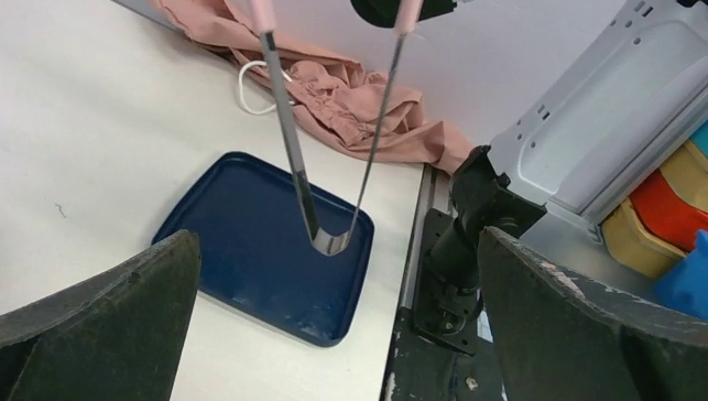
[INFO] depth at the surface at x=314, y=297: 439 mm
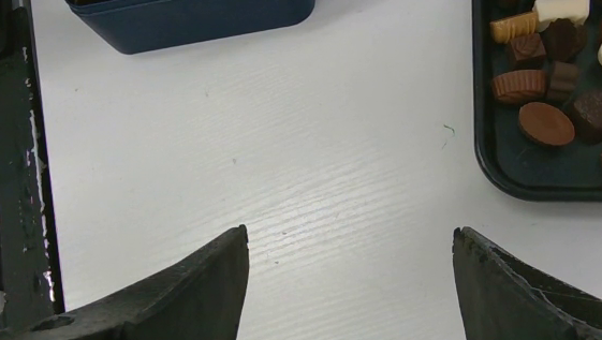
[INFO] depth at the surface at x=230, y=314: 126 mm
